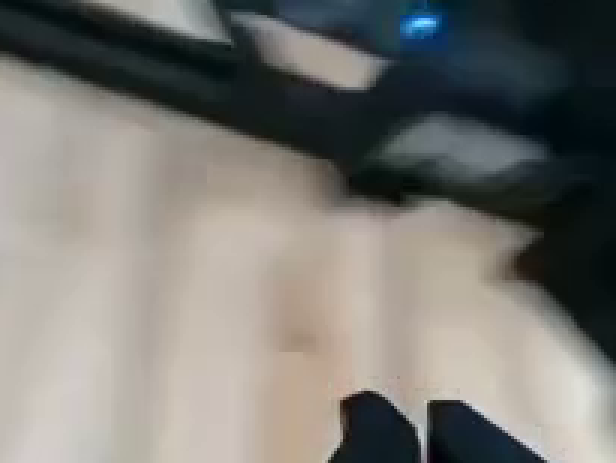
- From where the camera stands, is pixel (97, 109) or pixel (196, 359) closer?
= pixel (196, 359)
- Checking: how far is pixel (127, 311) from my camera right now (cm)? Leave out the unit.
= 46.5
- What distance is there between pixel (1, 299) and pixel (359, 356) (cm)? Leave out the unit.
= 17.5
